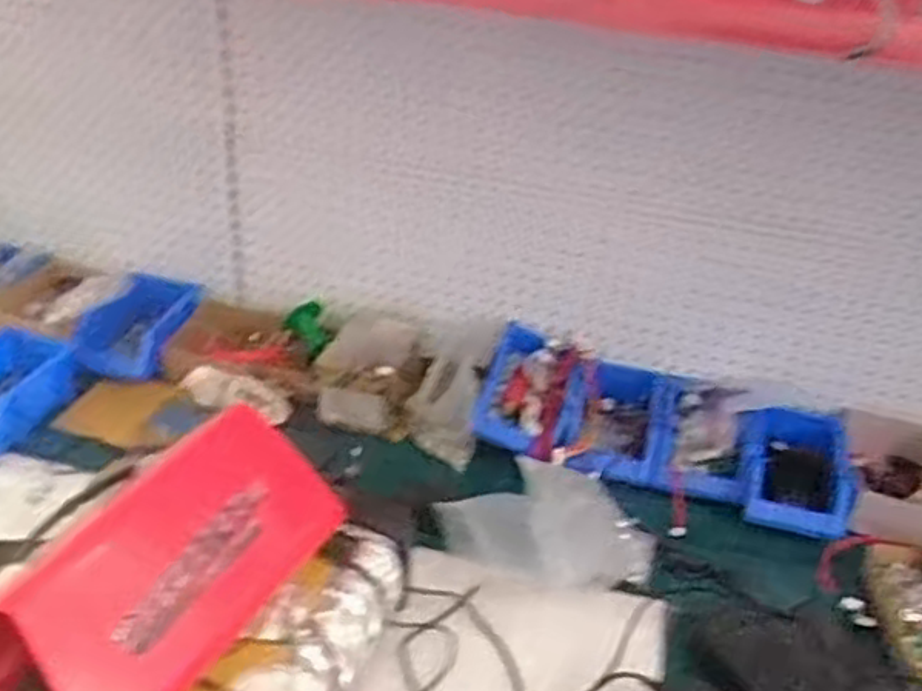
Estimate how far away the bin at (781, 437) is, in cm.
119.2
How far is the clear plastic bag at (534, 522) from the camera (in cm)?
107.7
